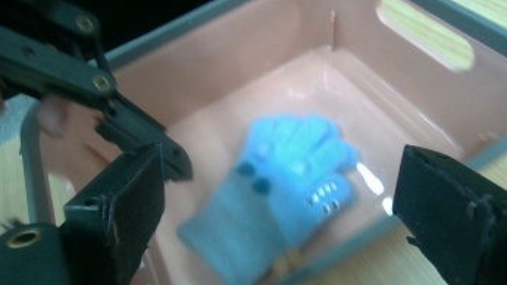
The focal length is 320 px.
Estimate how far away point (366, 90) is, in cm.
27.2
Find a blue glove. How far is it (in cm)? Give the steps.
Location: (282, 187)
Endpoints: (197, 252), (338, 133)
Size in the image = √((338 - 197)² + (252 - 133)²) = 185 px
Actual size ≈ 13.2 cm
Distance from the camera = focal length × actual size / size in the image = 320 × 13.2 / 185 = 22.8 cm
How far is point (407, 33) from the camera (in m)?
0.231
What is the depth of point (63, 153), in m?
0.227
